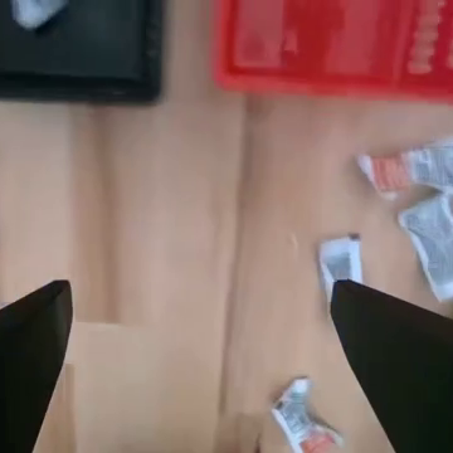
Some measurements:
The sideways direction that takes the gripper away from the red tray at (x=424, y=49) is left.
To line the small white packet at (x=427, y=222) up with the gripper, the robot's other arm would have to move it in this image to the left.
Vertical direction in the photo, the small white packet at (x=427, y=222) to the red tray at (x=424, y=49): up.
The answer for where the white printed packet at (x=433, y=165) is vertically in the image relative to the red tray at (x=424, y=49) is down.
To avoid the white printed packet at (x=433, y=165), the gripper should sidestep left.
